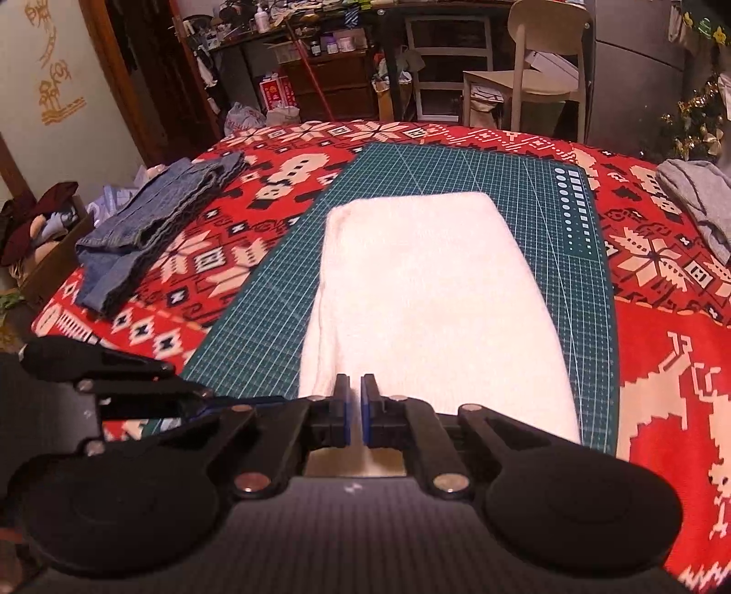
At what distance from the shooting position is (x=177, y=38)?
4.488ft

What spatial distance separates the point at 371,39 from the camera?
139.6 cm

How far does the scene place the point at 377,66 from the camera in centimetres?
151.6

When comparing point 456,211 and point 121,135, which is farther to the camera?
point 121,135

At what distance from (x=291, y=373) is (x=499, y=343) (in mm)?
134

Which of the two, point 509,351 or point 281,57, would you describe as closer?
point 509,351

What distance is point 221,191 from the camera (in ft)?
1.411

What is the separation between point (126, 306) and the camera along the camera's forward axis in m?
0.305

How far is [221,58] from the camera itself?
1765mm

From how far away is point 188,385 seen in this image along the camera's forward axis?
6.06 inches

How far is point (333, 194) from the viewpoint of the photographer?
1.191 ft

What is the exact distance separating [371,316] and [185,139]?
278.5 cm

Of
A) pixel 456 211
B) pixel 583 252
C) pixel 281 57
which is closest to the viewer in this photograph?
pixel 456 211

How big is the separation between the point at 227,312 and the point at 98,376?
0.145 m

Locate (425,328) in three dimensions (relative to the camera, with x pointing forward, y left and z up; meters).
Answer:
(0.163, -0.036, -0.013)

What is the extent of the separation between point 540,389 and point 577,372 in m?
0.078

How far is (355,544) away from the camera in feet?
0.134

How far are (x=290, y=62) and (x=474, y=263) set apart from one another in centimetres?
192.7

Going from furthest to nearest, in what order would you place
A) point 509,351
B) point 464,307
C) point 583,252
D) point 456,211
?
point 583,252, point 456,211, point 464,307, point 509,351

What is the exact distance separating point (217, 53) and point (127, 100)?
29.34 inches

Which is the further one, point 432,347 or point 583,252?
point 583,252

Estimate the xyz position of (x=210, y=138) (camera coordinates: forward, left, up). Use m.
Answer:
(1.961, 0.950, 1.101)

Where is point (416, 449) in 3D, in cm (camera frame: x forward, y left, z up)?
(6.9, -1.5, -3.3)
